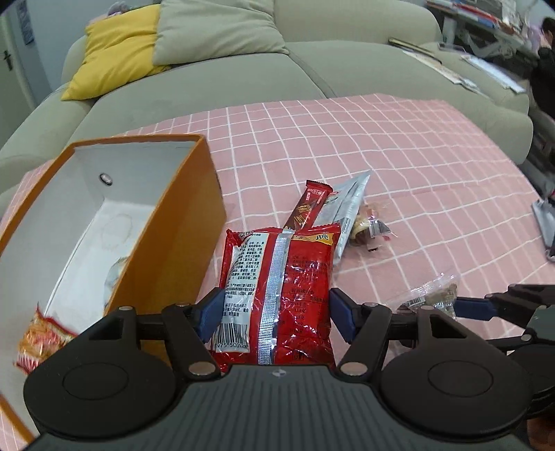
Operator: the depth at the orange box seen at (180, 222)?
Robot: That's 197 mm.
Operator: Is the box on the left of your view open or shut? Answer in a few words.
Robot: Open
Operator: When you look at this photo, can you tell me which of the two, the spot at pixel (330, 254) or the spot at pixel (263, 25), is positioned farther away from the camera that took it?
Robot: That's the spot at pixel (263, 25).
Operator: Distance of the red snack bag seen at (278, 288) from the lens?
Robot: 139 mm.
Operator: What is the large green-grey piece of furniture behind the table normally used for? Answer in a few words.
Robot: Sitting on
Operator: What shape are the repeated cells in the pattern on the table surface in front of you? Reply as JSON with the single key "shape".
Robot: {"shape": "square"}
